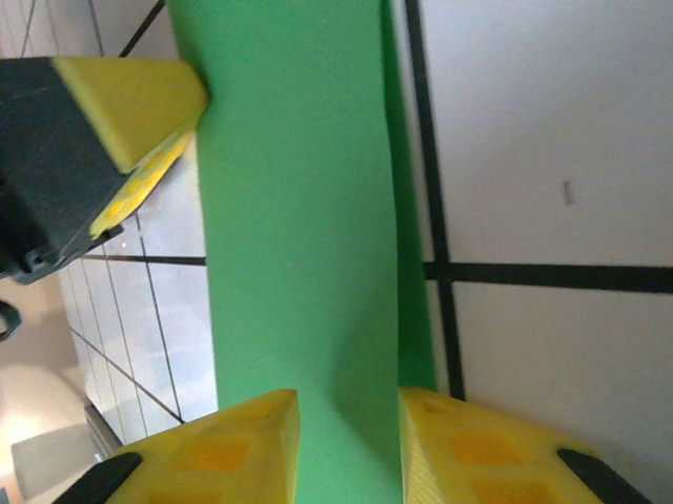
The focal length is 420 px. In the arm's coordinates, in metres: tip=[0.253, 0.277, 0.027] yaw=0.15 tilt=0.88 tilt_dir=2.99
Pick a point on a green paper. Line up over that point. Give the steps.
Green paper: pixel (296, 168)
Where the gripper would land: (387, 387)
Offset right in the picture ≈ -0.033 m
Offset up in the picture ≈ 0.052 m
Picture right, in the arm's axes = (cos(yaw), sin(yaw)) = (cos(0.15), sin(0.15)) = (0.989, 0.149)
Picture up, in the arm's axes = (-sin(yaw), cos(yaw)) = (-0.149, 0.989)
Move = offset right × picture right + offset up × picture up = -0.033 × (0.989, 0.149) + 0.052 × (-0.149, 0.989) = (-0.040, 0.047) m
Target = tip + move = (0.253, 0.277) + (-0.040, 0.047) = (0.213, 0.324) m
Distance to move = √((-0.040)² + 0.047²) = 0.062 m
Already lined up (within 0.02 m)? 0.062 ≥ 0.02, so no
